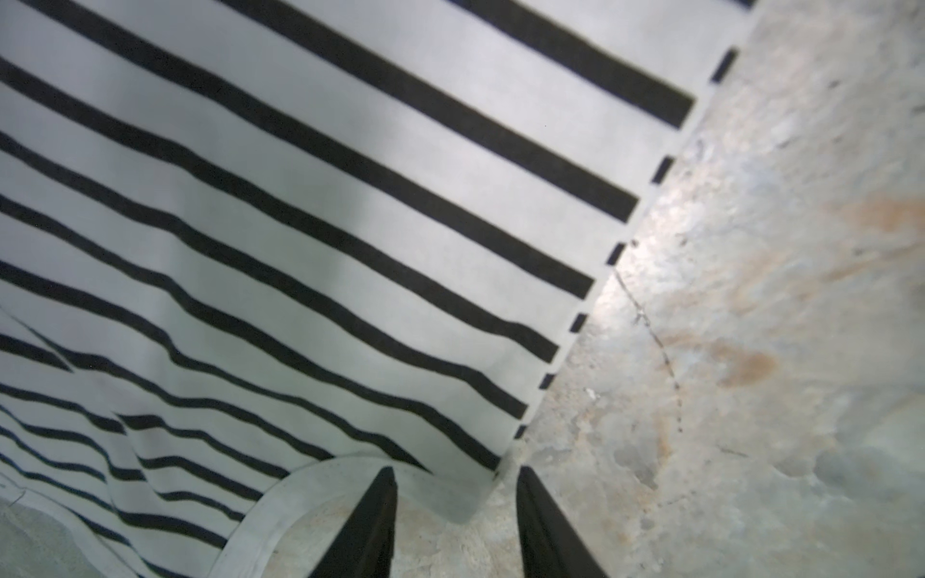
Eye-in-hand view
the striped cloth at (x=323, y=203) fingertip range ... 81 mm.
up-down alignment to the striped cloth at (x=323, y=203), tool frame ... Up: 70 mm.
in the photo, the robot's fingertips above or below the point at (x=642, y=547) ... Above.
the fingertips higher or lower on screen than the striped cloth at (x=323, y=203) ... Lower.
